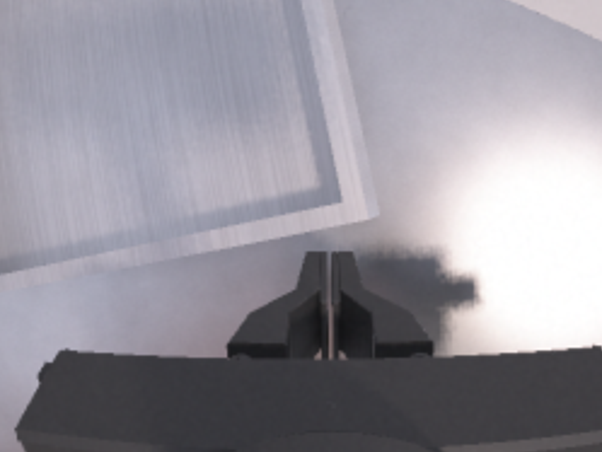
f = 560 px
The camera sees the tray at 129,56 at a depth of 22 cm.
The distance separating the tray at 129,56 and the point at 557,332 is roughly 20 cm.
The range from the camera to the point at 455,320 is 20 cm.
Given the point at 141,73 and the point at 530,8, the farther one from the lens is the point at 141,73.
Measured from the camera, the point at 489,124 is 19 cm away.
In this image, the depth of the point at 557,332 is roughly 19 cm.
The distance between the lens and the point at 472,221 is 20 cm.
